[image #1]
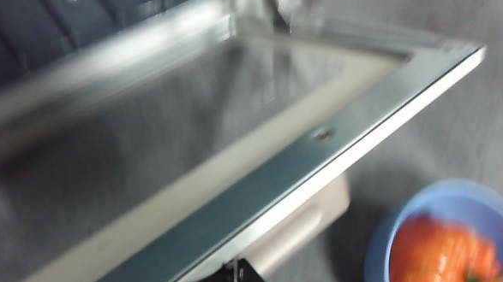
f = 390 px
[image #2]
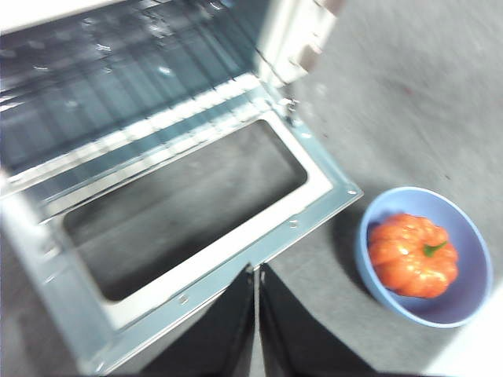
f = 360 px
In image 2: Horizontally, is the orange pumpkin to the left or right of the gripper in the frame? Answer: Right.
